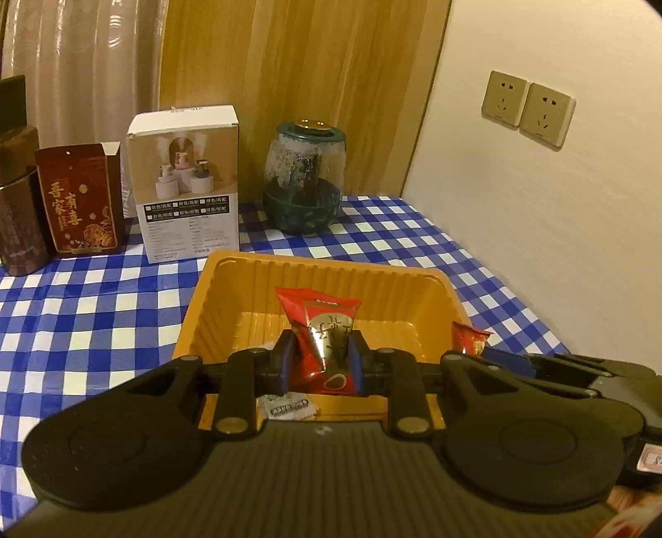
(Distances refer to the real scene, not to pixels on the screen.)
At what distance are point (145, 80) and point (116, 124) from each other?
0.226m

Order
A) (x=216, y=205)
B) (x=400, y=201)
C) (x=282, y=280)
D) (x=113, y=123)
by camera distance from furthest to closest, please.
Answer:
(x=113, y=123) > (x=400, y=201) > (x=216, y=205) > (x=282, y=280)

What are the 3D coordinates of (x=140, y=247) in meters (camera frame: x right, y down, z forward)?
(-0.273, -0.021, 0.402)

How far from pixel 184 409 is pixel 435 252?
513 millimetres

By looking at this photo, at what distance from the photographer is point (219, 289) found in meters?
0.302

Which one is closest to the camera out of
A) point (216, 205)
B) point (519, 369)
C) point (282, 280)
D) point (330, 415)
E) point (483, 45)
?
point (519, 369)

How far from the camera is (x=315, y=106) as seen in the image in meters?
0.485

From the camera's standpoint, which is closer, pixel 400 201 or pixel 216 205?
pixel 216 205

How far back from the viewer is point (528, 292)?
1.415 ft

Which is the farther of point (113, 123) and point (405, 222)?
point (113, 123)

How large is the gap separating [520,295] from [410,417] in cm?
49.8

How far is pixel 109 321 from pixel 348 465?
347mm

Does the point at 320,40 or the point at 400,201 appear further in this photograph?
the point at 400,201

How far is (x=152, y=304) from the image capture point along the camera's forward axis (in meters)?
0.324

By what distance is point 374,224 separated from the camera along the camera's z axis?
1.840 ft

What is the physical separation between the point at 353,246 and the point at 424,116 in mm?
347

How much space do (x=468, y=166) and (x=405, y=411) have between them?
560 mm

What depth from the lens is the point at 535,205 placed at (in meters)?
0.402

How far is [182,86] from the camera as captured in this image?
371 millimetres

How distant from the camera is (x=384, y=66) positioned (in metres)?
0.481

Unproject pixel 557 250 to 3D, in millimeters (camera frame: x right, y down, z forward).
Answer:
(362, -16, 376)

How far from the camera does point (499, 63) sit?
39.2 cm

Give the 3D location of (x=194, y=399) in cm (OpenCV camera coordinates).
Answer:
(-3.7, 4.0, 7.7)
